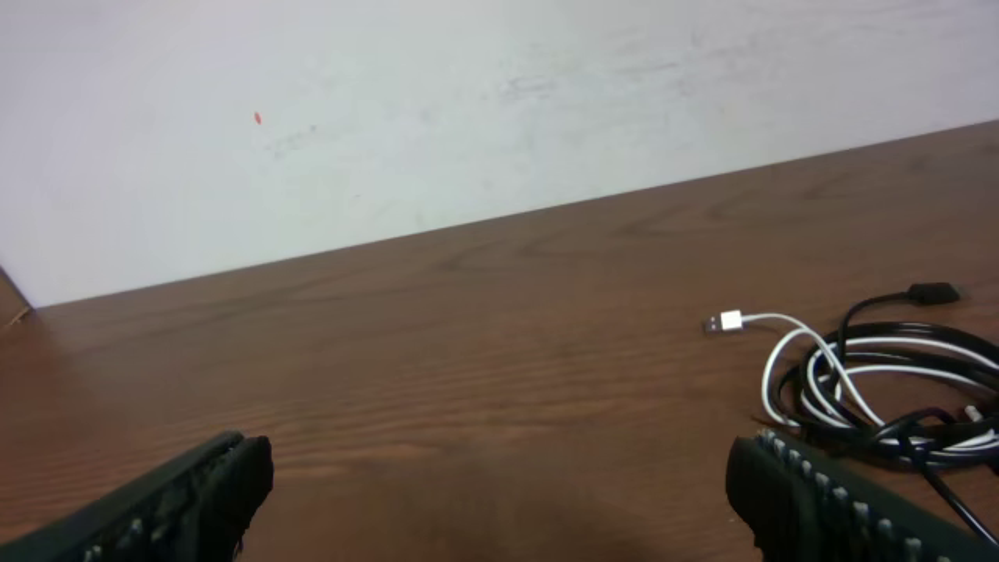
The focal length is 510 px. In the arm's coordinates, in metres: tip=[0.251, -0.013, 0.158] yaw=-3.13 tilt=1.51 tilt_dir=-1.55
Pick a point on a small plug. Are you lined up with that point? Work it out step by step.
Small plug: at (726, 322)
Spot straight below the gripper: below the image
Gap right in the image ~ 0.141 m
Gap up in the image ~ 0.244 m
Image right, in the arm's axes = (cos(yaw), sin(yaw)) = (cos(-3.13), sin(-3.13)) = (-1.000, -0.012)
Image up, in the arm's axes = (-sin(yaw), cos(yaw)) = (0.012, -1.000)
Move = gap right * image right + gap up * image up = 0.141 * (-1.000, -0.012) + 0.244 * (0.012, -1.000) = (-0.138, -0.246) m
New position = tip + move = (0.251, -0.013) + (-0.138, -0.246) = (0.113, -0.259) m
Distance to move = sqrt((-0.138)**2 + (-0.246)**2) = 0.282 m
Lined up (within 0.02 m)? 0.282 >= 0.02, so no
